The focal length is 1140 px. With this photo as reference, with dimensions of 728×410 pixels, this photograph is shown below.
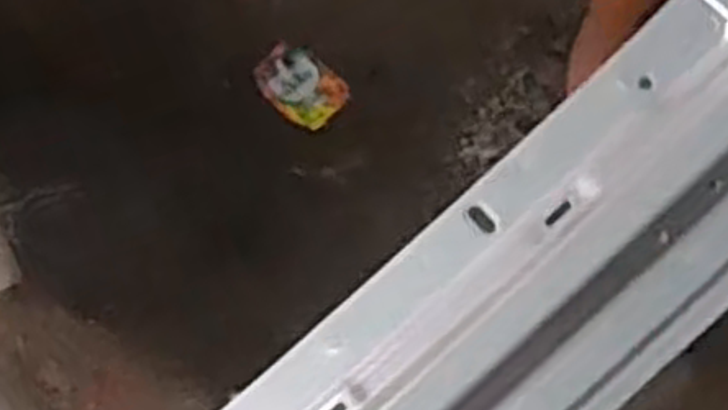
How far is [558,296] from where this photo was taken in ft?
2.21

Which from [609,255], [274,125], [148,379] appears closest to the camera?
[609,255]

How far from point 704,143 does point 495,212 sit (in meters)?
0.13

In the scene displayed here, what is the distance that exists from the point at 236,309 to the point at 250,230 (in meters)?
0.12

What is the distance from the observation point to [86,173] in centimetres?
155.7

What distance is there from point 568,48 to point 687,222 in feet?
3.02

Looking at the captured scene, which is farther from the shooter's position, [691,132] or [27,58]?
[27,58]

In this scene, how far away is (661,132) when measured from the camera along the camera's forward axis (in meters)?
0.68

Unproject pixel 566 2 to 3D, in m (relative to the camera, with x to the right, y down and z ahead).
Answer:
(0.279, -0.279, 1.588)

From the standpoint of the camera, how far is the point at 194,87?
1.61m

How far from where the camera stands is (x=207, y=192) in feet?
5.09

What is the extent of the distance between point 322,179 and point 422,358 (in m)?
0.86

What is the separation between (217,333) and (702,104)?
90.0cm

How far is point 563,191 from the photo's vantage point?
67.9cm

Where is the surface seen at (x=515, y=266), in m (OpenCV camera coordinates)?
(0.089, 0.036, 0.674)

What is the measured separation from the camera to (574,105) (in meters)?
0.72

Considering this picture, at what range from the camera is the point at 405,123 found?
61.58 inches

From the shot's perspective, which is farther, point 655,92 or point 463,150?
point 463,150

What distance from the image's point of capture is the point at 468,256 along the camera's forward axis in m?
0.69

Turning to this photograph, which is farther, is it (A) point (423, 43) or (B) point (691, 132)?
(A) point (423, 43)

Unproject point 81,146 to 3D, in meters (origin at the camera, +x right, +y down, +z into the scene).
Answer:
(-0.394, -0.081, 1.572)

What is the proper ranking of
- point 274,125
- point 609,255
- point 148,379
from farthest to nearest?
point 274,125 → point 148,379 → point 609,255

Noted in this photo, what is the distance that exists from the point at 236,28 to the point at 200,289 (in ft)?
1.28
